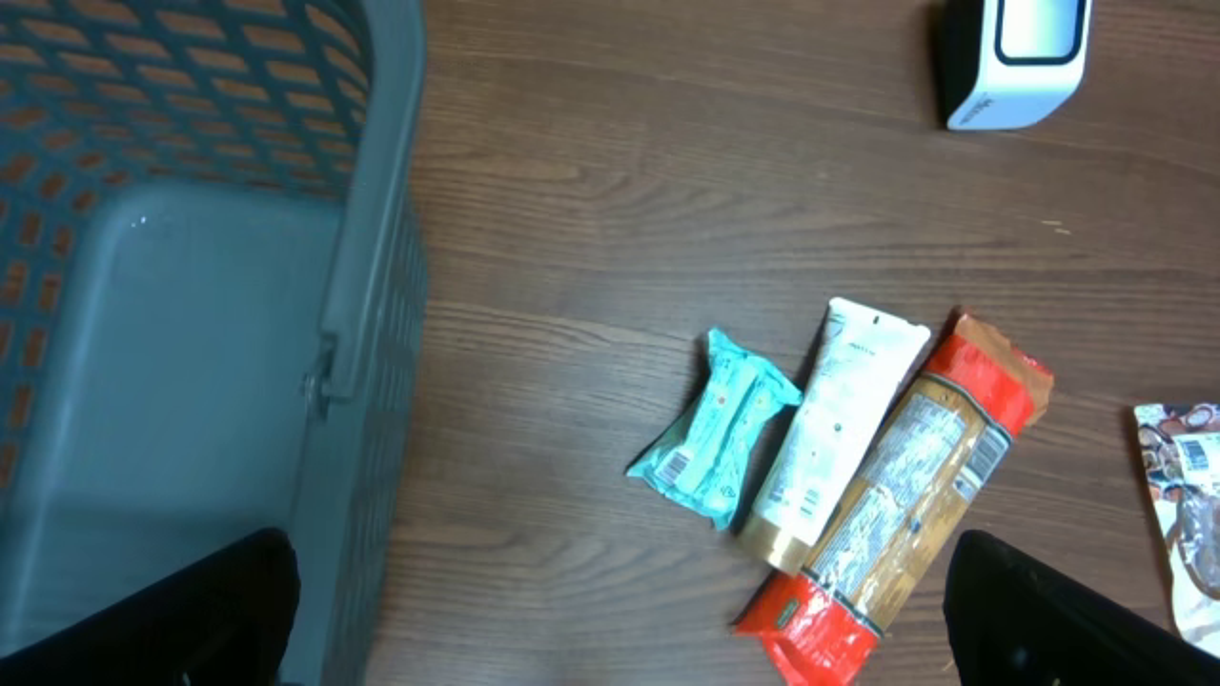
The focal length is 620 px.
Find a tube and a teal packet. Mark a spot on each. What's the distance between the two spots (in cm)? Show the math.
Tube: pixel (874, 342), depth ≈ 46.6 cm
Teal packet: pixel (692, 465), depth ≈ 43.8 cm
Offset in the image plane ≈ 16.6 cm
Depth offset = 46.6 - 43.8 = 2.8 cm
Total distance = sqrt(offset in the image plane^2 + depth offset^2) = sqrt(16.6^2 + 2.8^2) = 16.8 cm
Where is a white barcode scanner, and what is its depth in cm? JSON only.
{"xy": [1015, 40], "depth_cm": 46.4}
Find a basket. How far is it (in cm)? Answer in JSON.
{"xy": [214, 279], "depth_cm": 43.7}
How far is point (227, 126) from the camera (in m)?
0.356
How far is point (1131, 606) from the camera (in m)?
0.491
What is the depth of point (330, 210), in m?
0.450
